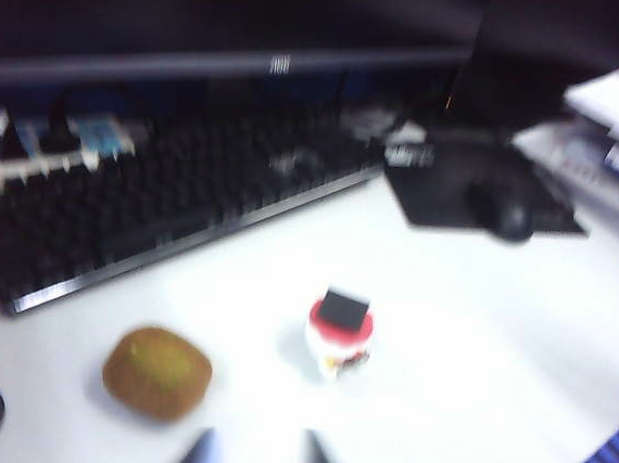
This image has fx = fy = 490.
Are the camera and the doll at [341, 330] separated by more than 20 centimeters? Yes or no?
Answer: yes
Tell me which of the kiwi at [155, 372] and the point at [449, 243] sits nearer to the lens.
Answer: Pretty sure it's the kiwi at [155, 372].
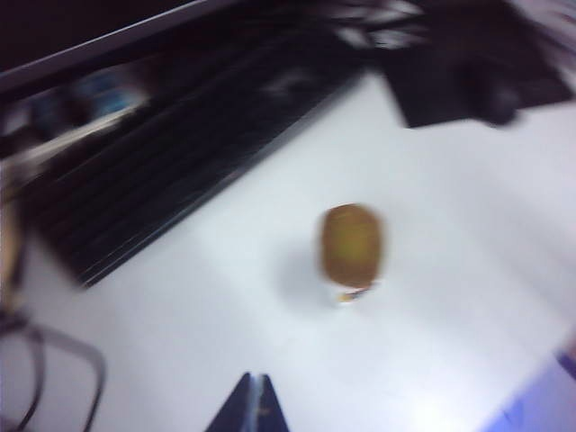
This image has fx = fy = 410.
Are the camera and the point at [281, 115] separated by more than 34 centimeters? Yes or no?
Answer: yes
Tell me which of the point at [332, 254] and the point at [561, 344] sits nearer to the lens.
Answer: Pretty sure it's the point at [332, 254].
